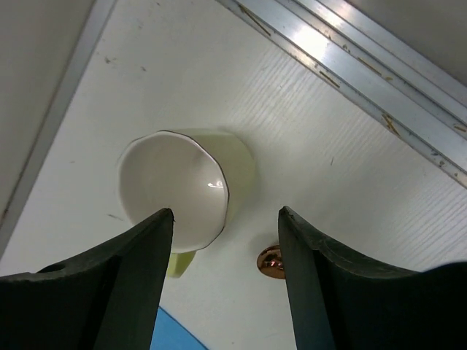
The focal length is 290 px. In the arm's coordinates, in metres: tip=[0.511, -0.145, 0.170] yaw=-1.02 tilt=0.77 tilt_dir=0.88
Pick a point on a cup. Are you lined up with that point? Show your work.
Cup: at (192, 171)
Going straight down, the gripper lands at: (273, 175)
Gap right in the picture ~ -0.074 m
Gap up in the picture ~ 0.004 m
Picture right, in the arm's axes = (cos(yaw), sin(yaw)) = (cos(-1.02), sin(-1.02)) = (0.523, -0.852)
Picture up, in the arm's axes = (-sin(yaw), cos(yaw)) = (0.852, 0.523)
Move = gap right * picture right + gap up * picture up = -0.074 * (0.523, -0.852) + 0.004 * (0.852, 0.523) = (-0.035, 0.065) m
Goal = tip + move = (0.511, -0.145) + (-0.035, 0.065) = (0.476, -0.080) m
Length of the move = sqrt((-0.035)**2 + 0.065**2) = 0.074 m
Lined up (within 0.02 m)? 0.074 >= 0.02, so no
